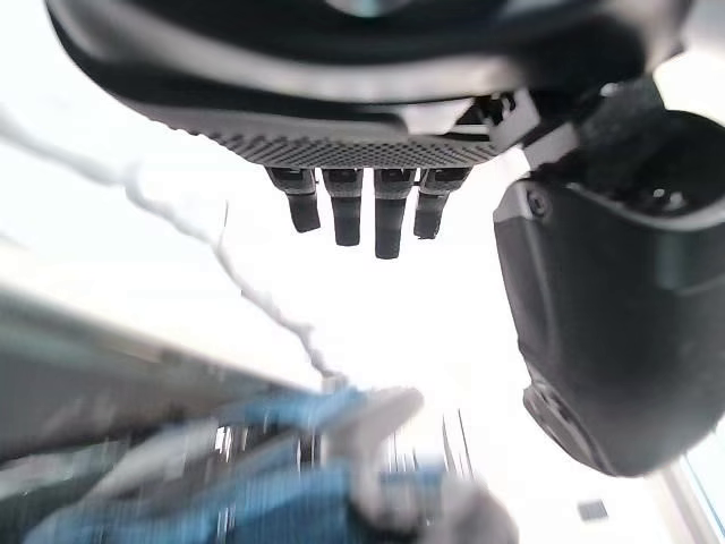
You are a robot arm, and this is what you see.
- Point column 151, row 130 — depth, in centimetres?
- It's roughly 28.0 cm from the lens.
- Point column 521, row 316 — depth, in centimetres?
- It's roughly 7.9 cm from the lens.
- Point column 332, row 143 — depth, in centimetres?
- It's roughly 7.1 cm from the lens.
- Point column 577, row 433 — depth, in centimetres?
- It's roughly 8.1 cm from the lens.
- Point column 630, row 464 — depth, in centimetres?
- It's roughly 7.7 cm from the lens.
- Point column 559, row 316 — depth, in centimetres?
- It's roughly 6.8 cm from the lens.
